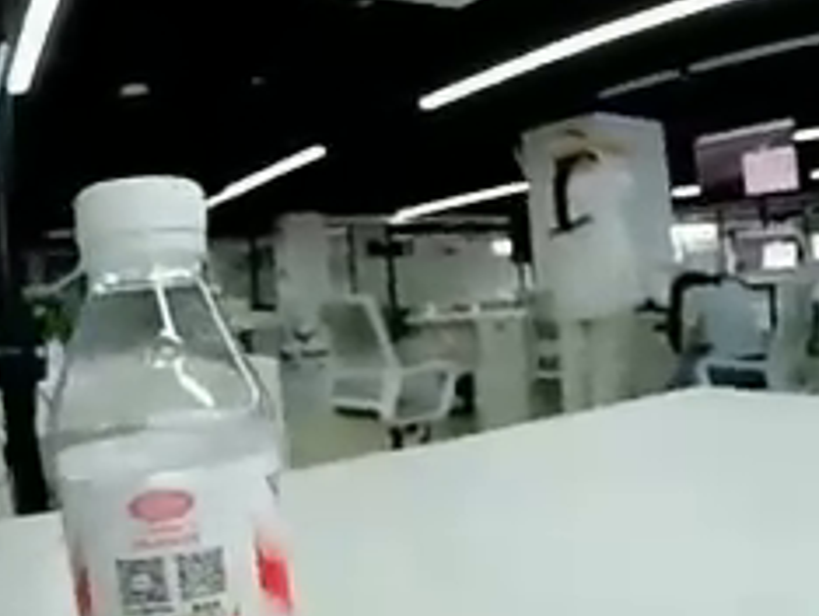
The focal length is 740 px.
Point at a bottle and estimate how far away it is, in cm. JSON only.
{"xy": [159, 439], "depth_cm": 15.9}
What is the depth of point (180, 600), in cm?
15.8
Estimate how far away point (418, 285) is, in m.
5.475
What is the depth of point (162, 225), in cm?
16.6
